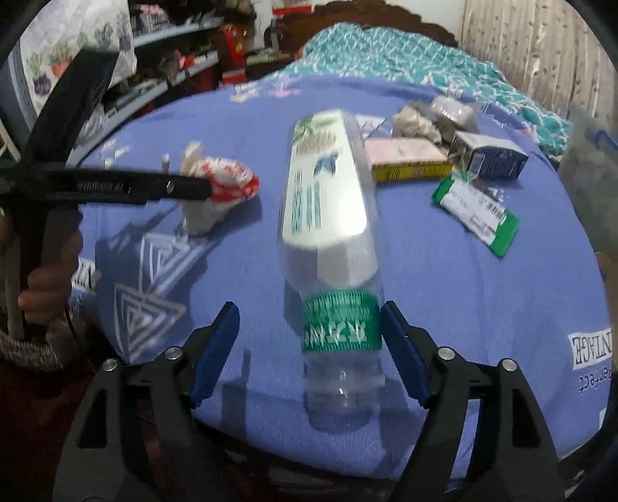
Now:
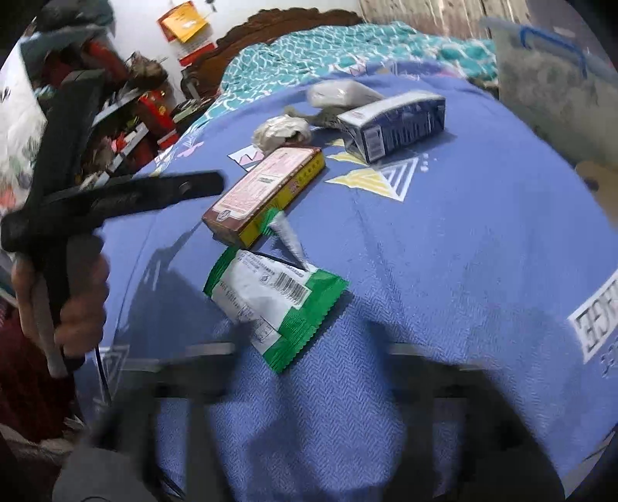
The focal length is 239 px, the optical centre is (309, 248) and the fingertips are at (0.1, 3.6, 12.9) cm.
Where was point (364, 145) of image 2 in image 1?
[469, 163]
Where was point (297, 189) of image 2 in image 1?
[417, 175]
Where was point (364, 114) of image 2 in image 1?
[476, 140]
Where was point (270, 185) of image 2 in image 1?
[401, 157]
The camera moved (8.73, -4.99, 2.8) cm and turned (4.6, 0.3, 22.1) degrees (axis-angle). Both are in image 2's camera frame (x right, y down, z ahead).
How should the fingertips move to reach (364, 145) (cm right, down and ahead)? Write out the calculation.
Same point in image 1: (469, 163)
Lens distortion: too large to triangulate
Depth: about 20.4 cm
Right of the camera: about 5.2 cm
Down from the camera: about -9.7 cm
Offset = (right, down, depth) - fingertips = (5.2, -9.7, 20.4) - (0.1, 3.6, 12.9) = (5.1, -13.3, 7.5) cm
Between the fingers? no
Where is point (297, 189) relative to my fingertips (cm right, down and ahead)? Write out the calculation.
Same point in image 1: (417, 175)
Lens distortion: too large to triangulate
Depth: about 20.7 cm
Right of the camera = (x - centre x) * depth / focal length = (297 - 309) * 20.7 / 239 = -1.0 cm
Down from the camera = (y - centre y) * depth / focal length = (189 - 248) * 20.7 / 239 = -5.1 cm
Offset = (right, down, depth) - fingertips = (-1.0, -5.1, 20.7) - (0.1, 3.6, 12.9) = (-1.1, -8.7, 7.8) cm
Between the fingers? no
